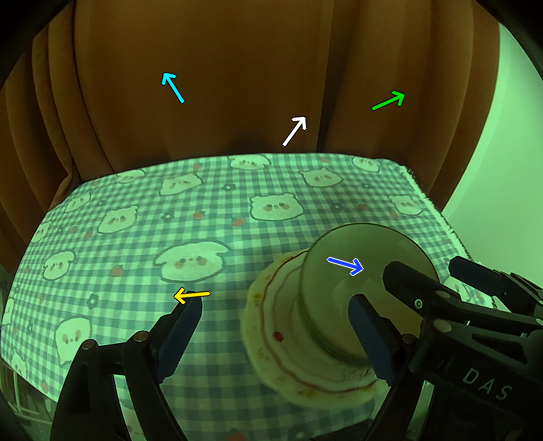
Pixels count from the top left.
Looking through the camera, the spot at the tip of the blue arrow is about 0.182 m away.
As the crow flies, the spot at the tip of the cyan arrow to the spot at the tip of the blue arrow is 0.520 m.
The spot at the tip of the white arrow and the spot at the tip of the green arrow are 0.325 m apart.
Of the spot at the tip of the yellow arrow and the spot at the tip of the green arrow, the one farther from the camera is the spot at the tip of the green arrow.
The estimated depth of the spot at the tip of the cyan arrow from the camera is 0.311 m.
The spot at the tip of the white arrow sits 0.461 m from the camera.
